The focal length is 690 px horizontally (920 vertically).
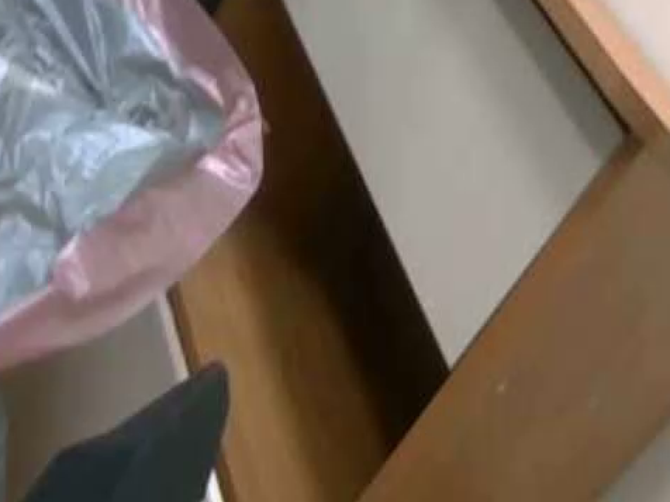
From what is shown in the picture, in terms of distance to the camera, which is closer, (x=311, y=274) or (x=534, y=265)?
(x=534, y=265)

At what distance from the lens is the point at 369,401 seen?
728 mm

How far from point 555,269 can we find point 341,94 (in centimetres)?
22.4

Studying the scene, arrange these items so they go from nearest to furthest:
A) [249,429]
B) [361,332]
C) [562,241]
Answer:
[562,241] < [249,429] < [361,332]

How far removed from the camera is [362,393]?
28.78 inches

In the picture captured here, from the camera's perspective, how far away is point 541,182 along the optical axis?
1.253ft

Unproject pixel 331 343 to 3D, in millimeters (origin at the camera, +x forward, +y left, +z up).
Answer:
(753, 1, -76)

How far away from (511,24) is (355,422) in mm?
383

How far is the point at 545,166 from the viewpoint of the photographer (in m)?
0.380

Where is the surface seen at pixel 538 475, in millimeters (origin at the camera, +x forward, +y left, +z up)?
(561, -174, -145)

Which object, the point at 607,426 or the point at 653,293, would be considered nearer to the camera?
the point at 653,293

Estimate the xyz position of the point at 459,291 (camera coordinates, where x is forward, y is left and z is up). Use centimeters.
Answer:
(42.6, -7.9, -1.9)

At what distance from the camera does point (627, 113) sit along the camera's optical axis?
33.2cm

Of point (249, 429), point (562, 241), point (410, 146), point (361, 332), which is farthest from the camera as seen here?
point (361, 332)

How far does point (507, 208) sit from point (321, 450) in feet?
1.051

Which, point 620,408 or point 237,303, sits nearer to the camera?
point 620,408

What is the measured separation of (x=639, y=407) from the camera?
1.892 feet

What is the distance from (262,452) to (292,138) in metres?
0.272

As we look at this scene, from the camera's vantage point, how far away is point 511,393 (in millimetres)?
441

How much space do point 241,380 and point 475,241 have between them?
0.305 meters

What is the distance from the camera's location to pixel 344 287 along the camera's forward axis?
825mm

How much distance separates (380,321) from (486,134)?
0.428 m

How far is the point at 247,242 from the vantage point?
768 mm
